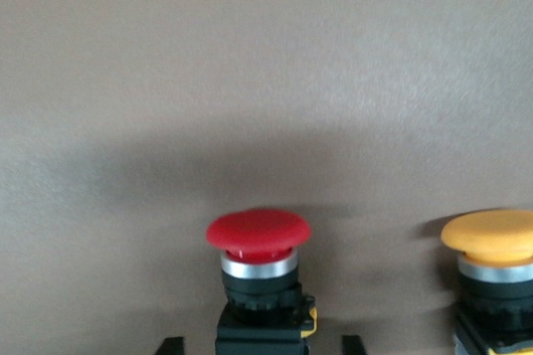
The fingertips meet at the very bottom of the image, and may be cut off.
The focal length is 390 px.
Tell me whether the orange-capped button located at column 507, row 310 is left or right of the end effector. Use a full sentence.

In this image, the orange-capped button located at column 507, row 310 sits on the gripper's right.

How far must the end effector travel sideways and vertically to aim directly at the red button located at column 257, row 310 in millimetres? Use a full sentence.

To line the gripper up with the red button located at column 257, row 310, it should move 1 millimetre to the left and 25 millimetres up.

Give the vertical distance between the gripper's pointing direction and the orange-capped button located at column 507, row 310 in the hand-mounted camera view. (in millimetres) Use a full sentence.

In the wrist camera image, the vertical offset of the orange-capped button located at column 507, row 310 from the gripper's pointing line is 29 millimetres up.

